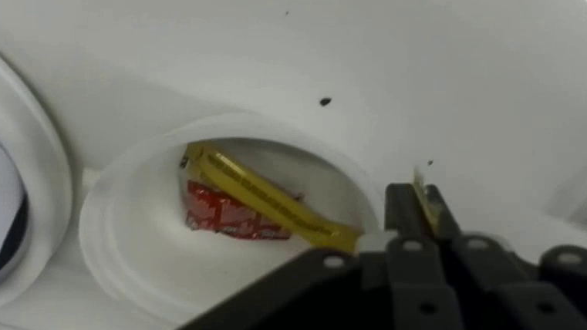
- pixel of the red packet: 225,213
- round tray position in the image: 39,155
- pixel of the yellow stick packet: 264,196
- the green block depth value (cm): not visible
